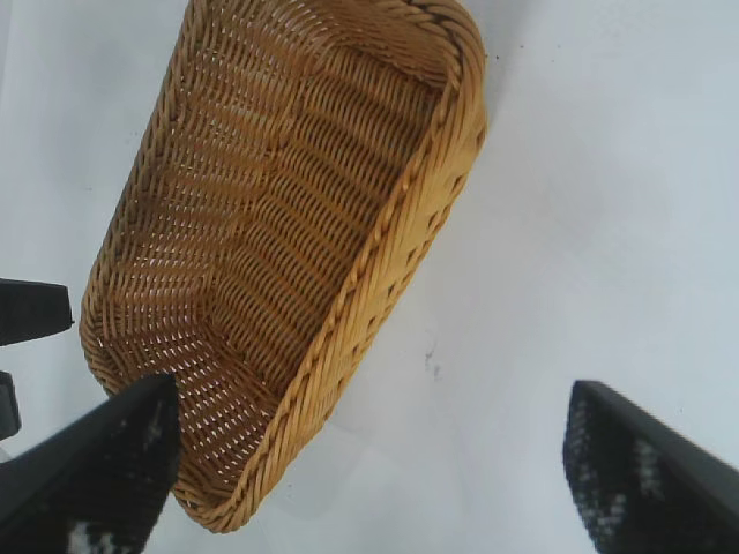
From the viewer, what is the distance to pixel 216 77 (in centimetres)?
33.8

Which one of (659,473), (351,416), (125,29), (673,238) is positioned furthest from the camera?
(125,29)

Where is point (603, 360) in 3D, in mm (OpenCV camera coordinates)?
(106, 43, 272)

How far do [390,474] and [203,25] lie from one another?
10.64 inches

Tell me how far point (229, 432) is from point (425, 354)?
0.125m

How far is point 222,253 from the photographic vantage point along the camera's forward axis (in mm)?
403

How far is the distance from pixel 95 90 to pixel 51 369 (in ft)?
0.822

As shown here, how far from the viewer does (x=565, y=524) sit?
0.922ft

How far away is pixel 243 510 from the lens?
28.6 cm

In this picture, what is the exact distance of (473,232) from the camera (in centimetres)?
30.5

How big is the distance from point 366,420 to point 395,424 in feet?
0.064

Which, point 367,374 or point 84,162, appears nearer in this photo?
point 367,374

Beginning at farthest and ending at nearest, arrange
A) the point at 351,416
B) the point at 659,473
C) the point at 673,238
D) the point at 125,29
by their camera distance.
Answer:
the point at 125,29 → the point at 351,416 → the point at 673,238 → the point at 659,473

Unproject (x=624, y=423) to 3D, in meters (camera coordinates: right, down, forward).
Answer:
(0.041, 0.026, 0.098)

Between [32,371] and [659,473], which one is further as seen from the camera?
[32,371]

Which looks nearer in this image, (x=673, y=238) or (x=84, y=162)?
(x=673, y=238)

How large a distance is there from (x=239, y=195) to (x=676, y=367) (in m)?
0.270

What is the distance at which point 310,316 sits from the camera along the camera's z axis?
0.362 meters

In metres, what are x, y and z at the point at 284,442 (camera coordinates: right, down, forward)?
(-0.043, 0.084, 0.281)

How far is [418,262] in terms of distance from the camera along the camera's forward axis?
31.4 cm

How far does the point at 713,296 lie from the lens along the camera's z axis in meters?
0.253

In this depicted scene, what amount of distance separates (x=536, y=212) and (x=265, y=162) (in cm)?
18.2

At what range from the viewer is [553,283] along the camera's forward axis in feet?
0.929
